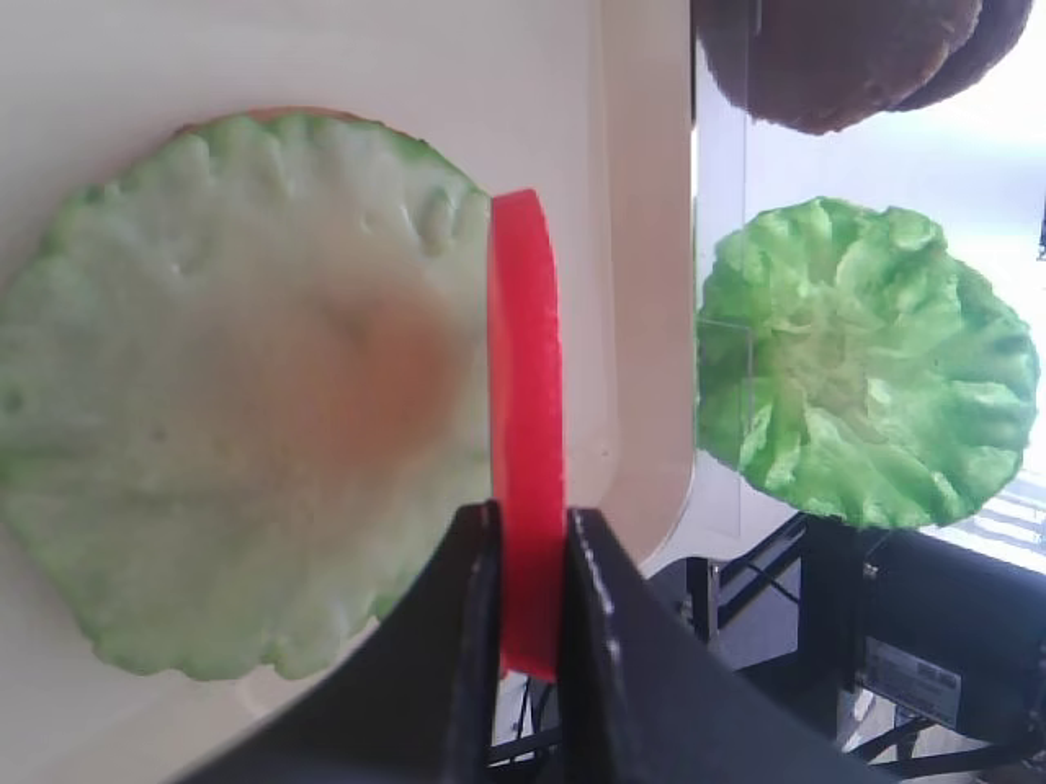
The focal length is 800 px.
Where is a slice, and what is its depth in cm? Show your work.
Pixel: (245, 322)
Opposite edges: (242, 116), (246, 672)
Size in the image = sqrt((246 - 242)^2 + (672 - 116)^2) = 556 px
True size: about 11.0 cm
Distance from the camera = focal length * true size / size in the image = 800 * 11.0 / 556 = 15.8 cm
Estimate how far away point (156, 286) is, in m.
0.136
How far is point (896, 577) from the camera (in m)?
0.433
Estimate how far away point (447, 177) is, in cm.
17.3
